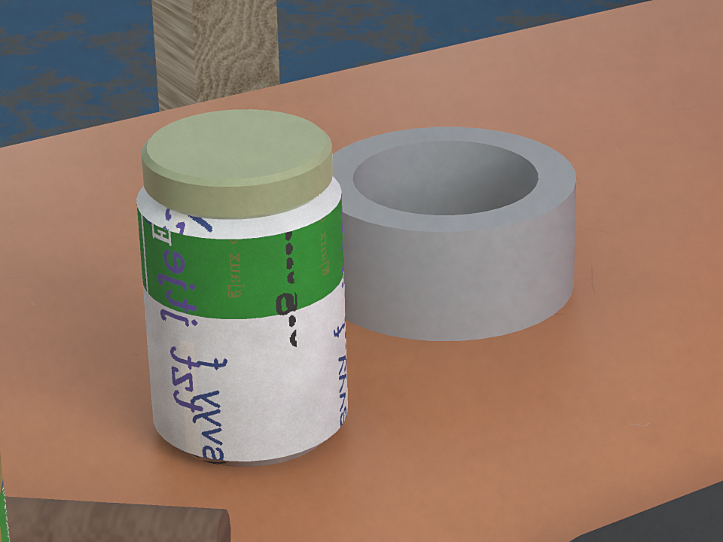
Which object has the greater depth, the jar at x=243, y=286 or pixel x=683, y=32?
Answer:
Pixel x=683, y=32
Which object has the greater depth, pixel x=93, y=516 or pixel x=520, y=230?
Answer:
Pixel x=520, y=230
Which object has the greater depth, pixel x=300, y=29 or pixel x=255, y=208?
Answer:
Pixel x=300, y=29
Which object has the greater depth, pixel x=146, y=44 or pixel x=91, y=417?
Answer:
Pixel x=146, y=44
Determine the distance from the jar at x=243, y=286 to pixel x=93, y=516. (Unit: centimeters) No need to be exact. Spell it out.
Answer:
Nine centimetres
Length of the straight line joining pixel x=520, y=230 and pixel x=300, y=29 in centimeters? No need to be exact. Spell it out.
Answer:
Two hundred twenty-eight centimetres
